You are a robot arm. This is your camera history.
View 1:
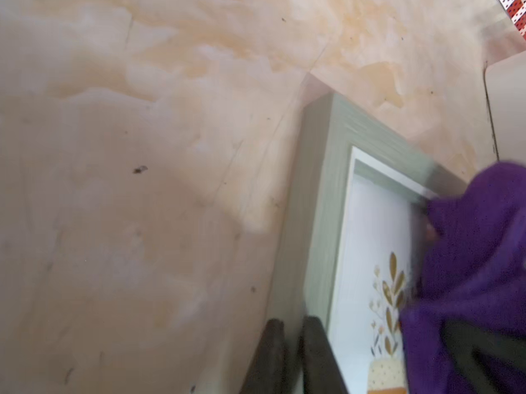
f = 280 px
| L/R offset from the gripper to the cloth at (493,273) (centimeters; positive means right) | +9.3 |
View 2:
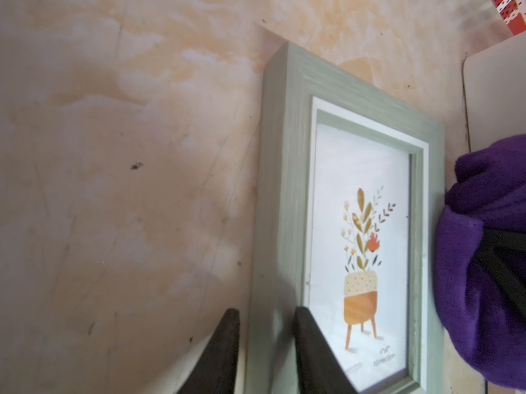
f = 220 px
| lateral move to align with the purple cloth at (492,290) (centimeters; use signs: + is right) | +14.9 |
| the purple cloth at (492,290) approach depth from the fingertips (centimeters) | 3.8 |
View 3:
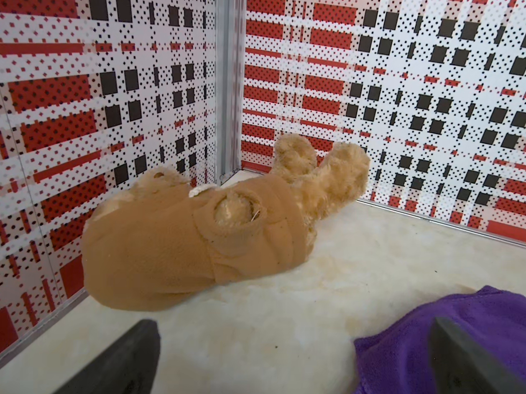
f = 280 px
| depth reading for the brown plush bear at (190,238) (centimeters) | 24.2 |
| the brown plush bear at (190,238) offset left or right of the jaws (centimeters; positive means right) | -8.4 |
